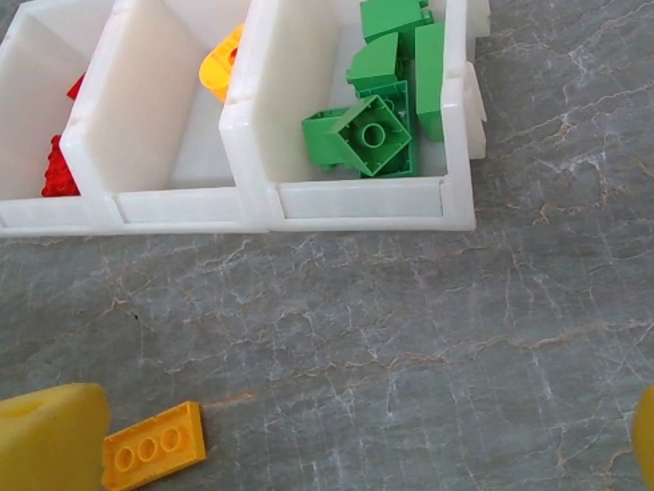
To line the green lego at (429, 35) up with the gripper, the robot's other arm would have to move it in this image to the left.
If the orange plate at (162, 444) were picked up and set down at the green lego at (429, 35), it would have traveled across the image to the right.
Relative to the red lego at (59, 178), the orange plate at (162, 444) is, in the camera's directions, 0.125 metres to the right, 0.157 metres down and 0.112 metres back.
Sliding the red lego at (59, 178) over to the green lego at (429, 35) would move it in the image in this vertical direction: up.
